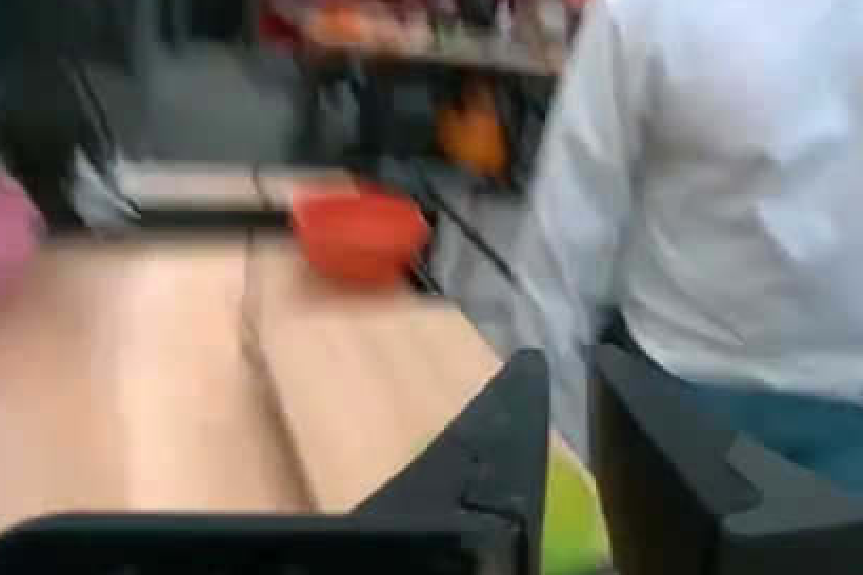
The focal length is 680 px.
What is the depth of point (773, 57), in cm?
48.2
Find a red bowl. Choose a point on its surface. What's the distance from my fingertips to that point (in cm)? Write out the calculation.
Where the fingertips would meet: pixel (564, 371), depth ≈ 10.9 cm
Red bowl: pixel (356, 262), depth ≈ 71.8 cm
Forward = object depth - fingertip depth = 71.8 - 10.9 = 60.9 cm
Right of the fingertips ≈ -16.0 cm
Down from the fingertips ≈ -1.2 cm
Straight-line distance = √(forward² + right² + down²) = √(60.9² + (-16.0)² + (-1.2)²) = 63.0 cm
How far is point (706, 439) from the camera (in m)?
0.073
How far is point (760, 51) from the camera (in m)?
0.484
